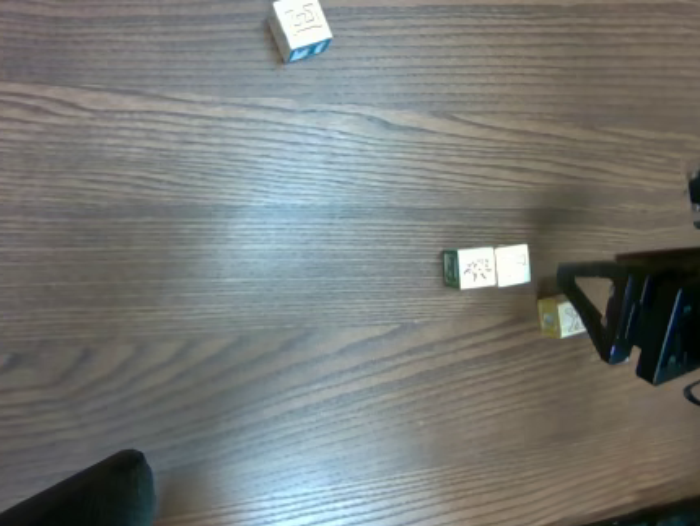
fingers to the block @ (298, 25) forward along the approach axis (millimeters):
306
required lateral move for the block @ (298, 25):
left
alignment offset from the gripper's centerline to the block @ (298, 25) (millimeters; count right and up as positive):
-79, 79
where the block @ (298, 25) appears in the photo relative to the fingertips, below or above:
above
